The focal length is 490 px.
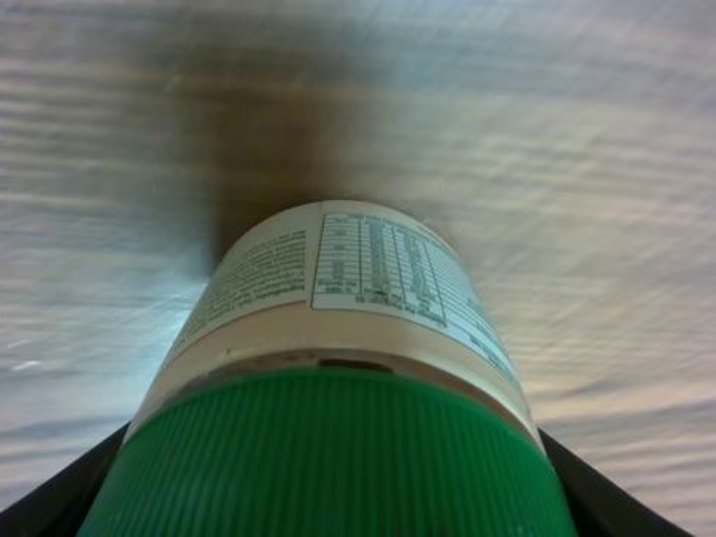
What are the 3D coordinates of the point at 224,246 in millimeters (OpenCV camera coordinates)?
(-33, -5, 119)

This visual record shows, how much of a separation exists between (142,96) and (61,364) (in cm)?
7.6

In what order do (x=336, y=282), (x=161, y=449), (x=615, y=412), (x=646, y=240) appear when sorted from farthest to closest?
(x=615, y=412) > (x=646, y=240) > (x=336, y=282) > (x=161, y=449)

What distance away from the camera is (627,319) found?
142mm

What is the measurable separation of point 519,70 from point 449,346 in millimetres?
71

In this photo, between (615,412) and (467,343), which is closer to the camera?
(467,343)

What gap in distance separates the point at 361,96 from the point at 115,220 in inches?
2.57

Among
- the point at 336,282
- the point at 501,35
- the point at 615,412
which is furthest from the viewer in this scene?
the point at 615,412

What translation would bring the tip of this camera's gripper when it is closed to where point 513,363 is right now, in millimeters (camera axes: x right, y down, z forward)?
(50, -7, 49)

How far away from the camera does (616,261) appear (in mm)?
134

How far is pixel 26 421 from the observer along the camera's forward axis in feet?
0.44

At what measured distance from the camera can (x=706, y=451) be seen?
16.7cm

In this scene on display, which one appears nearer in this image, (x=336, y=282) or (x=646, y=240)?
(x=336, y=282)

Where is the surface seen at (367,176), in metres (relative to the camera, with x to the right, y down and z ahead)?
(0.002, -0.022, 0.117)

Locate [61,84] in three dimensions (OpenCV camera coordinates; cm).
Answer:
(-6.4, -4.0, 10.0)

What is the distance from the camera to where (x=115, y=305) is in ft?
0.40

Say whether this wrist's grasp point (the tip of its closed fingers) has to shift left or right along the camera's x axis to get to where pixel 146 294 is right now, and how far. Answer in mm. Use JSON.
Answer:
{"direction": "left", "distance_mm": 50}

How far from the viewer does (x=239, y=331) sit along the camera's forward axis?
75mm

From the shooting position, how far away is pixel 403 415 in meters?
0.06

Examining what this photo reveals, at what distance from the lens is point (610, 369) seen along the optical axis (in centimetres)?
14.9

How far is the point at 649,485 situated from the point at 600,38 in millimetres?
149

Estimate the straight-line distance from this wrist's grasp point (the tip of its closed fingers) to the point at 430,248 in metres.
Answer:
0.05

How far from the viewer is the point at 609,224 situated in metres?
0.13

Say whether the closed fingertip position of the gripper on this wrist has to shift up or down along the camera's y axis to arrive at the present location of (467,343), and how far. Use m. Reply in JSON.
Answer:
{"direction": "up", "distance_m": 0.022}

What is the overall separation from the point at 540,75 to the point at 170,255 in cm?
9.8

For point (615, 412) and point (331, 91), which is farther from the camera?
point (615, 412)

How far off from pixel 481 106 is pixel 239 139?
2.22 inches
